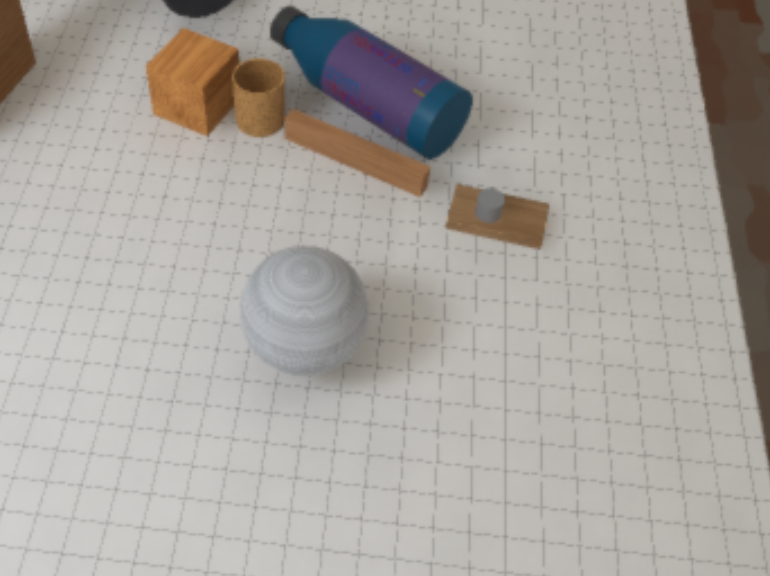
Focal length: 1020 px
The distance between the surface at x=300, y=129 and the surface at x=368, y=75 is 6.0 centimeters.
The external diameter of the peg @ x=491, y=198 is 1.7 centimeters.
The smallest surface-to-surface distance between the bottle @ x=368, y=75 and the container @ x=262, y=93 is 2.2 centimeters.
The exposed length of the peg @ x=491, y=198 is 1.5 centimeters.
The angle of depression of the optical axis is 54 deg.
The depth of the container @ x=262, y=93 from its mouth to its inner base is 4.1 centimeters.
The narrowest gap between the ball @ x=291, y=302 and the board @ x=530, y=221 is 9.7 centimeters.
